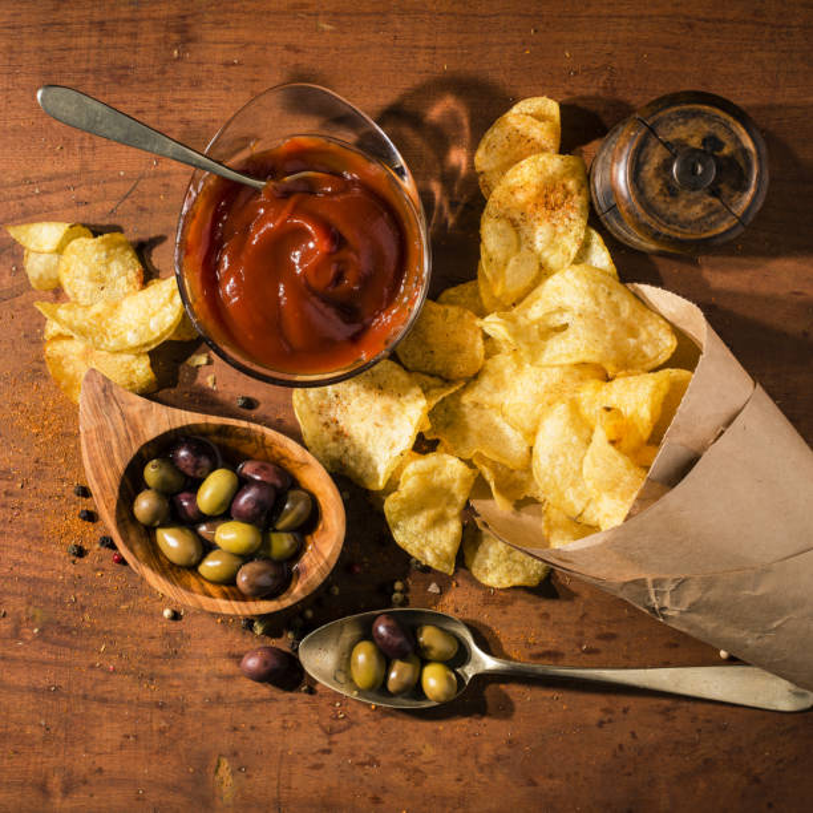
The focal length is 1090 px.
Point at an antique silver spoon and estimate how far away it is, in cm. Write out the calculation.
Position in the image: (144, 136)
Edge pixels: (37, 96), (306, 189)
Size in pixels = √((306 − 37)² + (189 − 96)²) = 285 px
True size ≈ 11.1 cm
Distance from the camera = focal length × true size ÷ size in pixels = 1090 × 11.1 ÷ 285 = 42.5 cm
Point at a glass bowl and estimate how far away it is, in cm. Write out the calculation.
Position in the image: (269, 134)
Edge pixels: (300, 384), (306, 84)
Size in pixels = √((306 − 300)² + (384 − 84)²) = 300 px
True size ≈ 12.4 cm
Distance from the camera = focal length × true size ÷ size in pixels = 1090 × 12.4 ÷ 300 = 45.1 cm
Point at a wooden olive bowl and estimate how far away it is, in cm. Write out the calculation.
Position in the image: (152, 436)
Edge pixels: (80, 420), (327, 574)
Size in pixels = √((327 − 80)² + (574 − 420)²) = 291 px
True size ≈ 12.5 cm
Distance from the camera = focal length × true size ÷ size in pixels = 1090 × 12.5 ÷ 291 = 46.8 cm
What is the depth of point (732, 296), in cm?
48.7
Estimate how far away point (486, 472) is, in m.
0.473
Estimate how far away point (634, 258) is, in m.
0.482
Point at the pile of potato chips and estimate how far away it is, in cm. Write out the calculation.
Position in the image: (513, 377)
Edge pixels: (445, 569), (557, 106)
Size in pixels = √((557 − 445)² + (569 − 106)²) = 476 px
True size ≈ 20.4 cm
Distance from the camera = focal length × true size ÷ size in pixels = 1090 × 20.4 ÷ 476 = 46.7 cm
